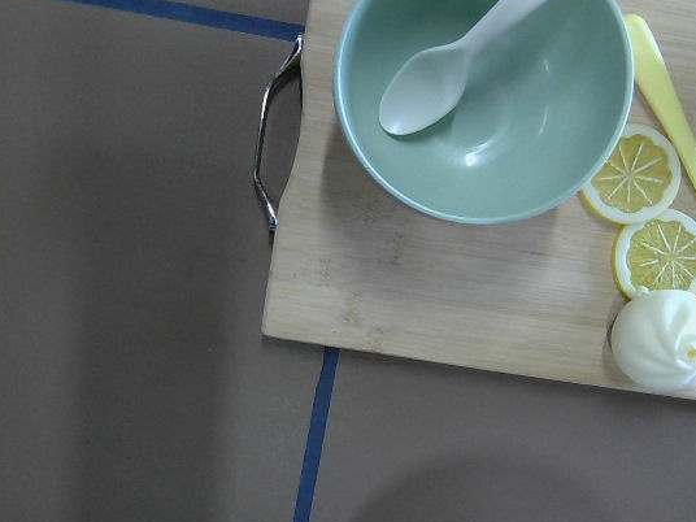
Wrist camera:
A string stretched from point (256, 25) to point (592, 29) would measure 184 mm.
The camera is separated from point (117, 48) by 349 mm.
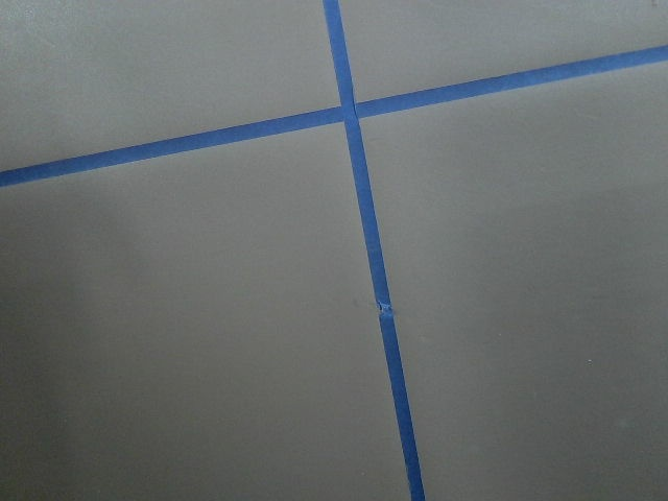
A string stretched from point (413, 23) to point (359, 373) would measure 239 mm.
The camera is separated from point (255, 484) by 353 mm.
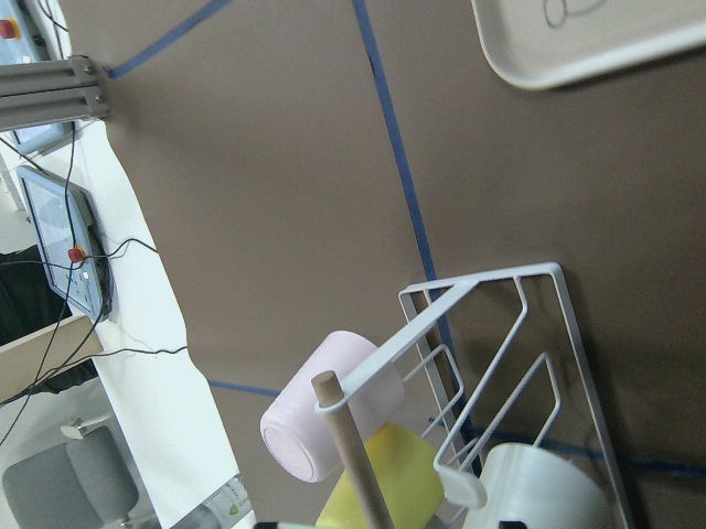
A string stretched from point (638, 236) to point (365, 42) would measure 225 mm.
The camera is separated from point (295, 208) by 480 mm.
